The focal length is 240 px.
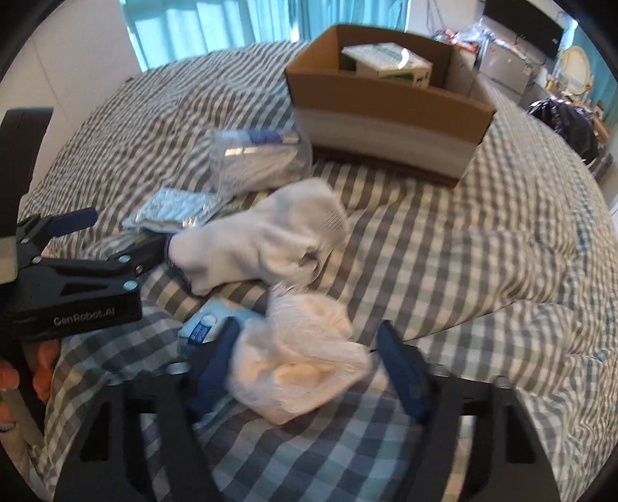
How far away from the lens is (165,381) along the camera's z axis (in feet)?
0.203

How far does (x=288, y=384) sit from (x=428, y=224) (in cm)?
17.2

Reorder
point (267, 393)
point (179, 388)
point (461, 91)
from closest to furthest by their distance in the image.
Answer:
point (179, 388)
point (267, 393)
point (461, 91)

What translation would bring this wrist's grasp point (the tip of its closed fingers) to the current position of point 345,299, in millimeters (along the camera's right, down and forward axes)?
(26, -7, 40)

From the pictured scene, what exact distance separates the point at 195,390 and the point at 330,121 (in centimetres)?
22.5

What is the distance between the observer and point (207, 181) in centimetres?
21.8

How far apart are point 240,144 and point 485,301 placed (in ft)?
0.784

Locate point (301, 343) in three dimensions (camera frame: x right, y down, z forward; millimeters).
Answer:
(-3, 33, 91)

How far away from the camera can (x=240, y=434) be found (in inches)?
3.50

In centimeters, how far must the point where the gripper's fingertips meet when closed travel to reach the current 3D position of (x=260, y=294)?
5.0

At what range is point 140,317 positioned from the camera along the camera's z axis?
0.305 feet

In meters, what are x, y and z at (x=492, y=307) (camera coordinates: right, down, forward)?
(0.144, 0.037, 0.143)

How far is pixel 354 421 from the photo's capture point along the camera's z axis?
101mm

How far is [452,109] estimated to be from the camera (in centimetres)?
13.6

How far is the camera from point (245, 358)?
0.300 feet

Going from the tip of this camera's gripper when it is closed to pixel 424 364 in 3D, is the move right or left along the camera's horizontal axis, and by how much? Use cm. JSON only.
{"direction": "right", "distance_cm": 4.2}

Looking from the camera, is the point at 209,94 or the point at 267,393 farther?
the point at 209,94

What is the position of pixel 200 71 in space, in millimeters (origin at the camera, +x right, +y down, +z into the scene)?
(-260, -454, 395)

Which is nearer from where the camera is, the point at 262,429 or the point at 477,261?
the point at 262,429

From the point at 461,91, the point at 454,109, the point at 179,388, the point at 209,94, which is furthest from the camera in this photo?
the point at 209,94

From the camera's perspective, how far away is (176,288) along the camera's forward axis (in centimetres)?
15.9

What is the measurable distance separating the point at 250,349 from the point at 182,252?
0.086m

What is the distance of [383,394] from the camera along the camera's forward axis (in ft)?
0.378

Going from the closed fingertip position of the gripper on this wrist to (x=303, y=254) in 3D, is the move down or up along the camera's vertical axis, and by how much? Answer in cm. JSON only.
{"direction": "up", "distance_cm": 4.0}

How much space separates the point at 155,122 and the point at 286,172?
292mm

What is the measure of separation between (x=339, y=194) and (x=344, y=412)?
0.607 ft
